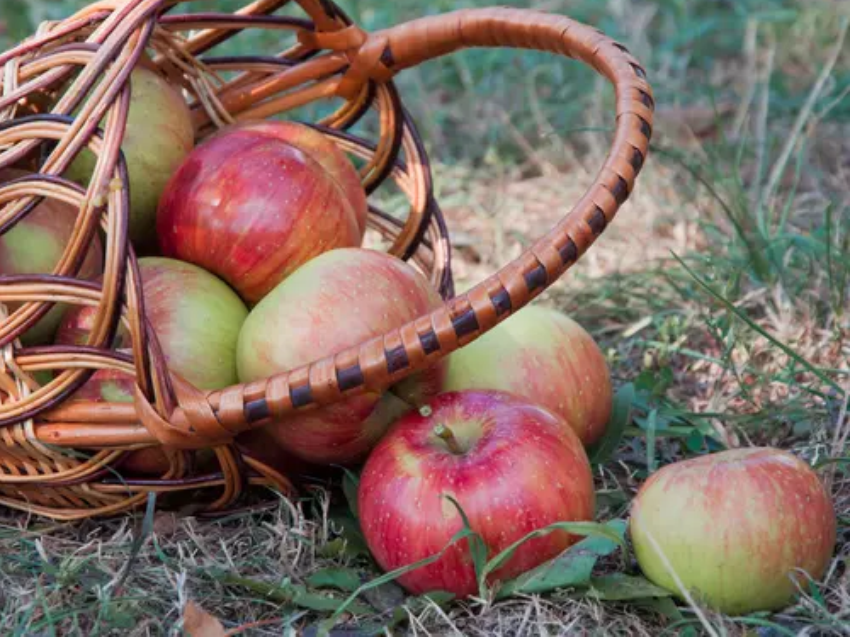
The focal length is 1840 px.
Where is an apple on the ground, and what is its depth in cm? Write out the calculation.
Location: (481, 479)
Edge pixels: (361, 524), (583, 452)
Apparent size = sqrt((583 - 361)^2 + (524 - 452)^2) = 233 px
Physical size: about 8.0 cm
Distance from the camera = focal length * physical size / apparent size = 1840 * 8.0 / 233 = 63.2 cm
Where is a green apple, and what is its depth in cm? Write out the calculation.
Location: (735, 529)
Edge pixels: (631, 530), (835, 527)
Apparent size = sqrt((835 - 631)^2 + (530 - 527)^2) = 204 px
Physical size: about 6.8 cm
Distance from the camera = focal length * physical size / apparent size = 1840 * 6.8 / 204 = 61.3 cm
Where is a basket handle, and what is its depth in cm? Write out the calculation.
Location: (500, 284)
Edge pixels: (225, 437), (597, 34)
Apparent size = sqrt((597 - 225)^2 + (437 - 34)^2) = 548 px
Physical size: about 18.7 cm
Distance from the camera = focal length * physical size / apparent size = 1840 * 18.7 / 548 = 62.8 cm
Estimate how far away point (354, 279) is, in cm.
66.0
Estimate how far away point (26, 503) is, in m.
0.706
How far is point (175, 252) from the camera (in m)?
0.718
